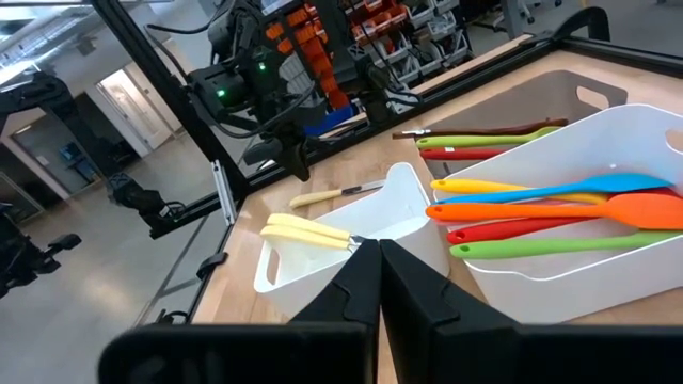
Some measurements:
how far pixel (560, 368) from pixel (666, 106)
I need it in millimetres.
526 millimetres.
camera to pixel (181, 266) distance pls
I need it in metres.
2.561 metres.
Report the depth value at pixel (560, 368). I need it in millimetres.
36 millimetres.
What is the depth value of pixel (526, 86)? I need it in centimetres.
44.0 centimetres.
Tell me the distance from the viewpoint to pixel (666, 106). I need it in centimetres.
40.2 centimetres.
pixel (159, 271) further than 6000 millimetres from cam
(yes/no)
No.
